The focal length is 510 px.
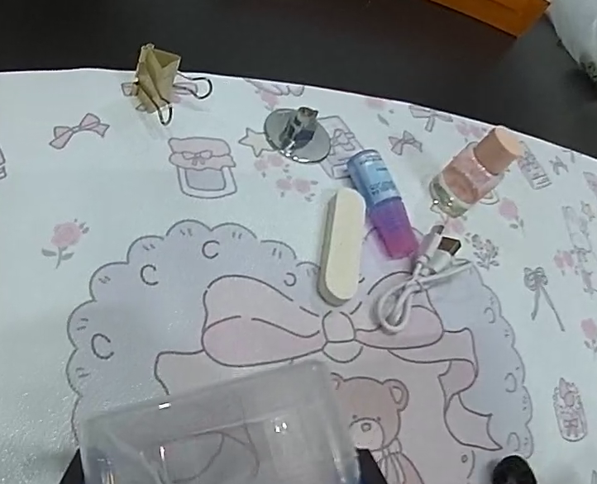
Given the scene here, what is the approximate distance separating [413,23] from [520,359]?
0.303 meters

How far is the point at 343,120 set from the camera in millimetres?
299

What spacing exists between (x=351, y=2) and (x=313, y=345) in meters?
0.309

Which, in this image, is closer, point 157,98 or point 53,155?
point 53,155

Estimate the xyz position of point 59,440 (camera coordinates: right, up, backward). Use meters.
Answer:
(-0.083, -0.068, -0.152)

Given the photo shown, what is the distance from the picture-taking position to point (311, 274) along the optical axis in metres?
0.232

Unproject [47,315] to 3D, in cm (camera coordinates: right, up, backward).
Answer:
(-9.4, -2.6, -17.3)

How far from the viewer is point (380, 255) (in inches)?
10.06

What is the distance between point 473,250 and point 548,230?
3.78 inches

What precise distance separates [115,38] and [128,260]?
0.486 ft

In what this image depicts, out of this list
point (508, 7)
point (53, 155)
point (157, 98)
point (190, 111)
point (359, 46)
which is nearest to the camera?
point (53, 155)

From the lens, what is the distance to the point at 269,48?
1.018 feet

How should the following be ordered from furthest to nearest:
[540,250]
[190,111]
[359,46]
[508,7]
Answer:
[508,7], [359,46], [540,250], [190,111]

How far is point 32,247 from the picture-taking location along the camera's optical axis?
0.604 feet

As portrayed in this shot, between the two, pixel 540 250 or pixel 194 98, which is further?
pixel 540 250

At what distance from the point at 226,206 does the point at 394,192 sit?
0.280ft

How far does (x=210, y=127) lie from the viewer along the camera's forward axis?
25.4 centimetres

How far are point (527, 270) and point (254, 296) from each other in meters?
0.189

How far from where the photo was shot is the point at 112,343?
17.9 cm

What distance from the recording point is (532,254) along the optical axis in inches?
12.45

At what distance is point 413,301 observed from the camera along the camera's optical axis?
0.251 m

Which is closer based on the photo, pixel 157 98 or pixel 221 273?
pixel 221 273

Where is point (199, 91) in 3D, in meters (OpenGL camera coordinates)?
(-0.051, 0.083, -0.265)
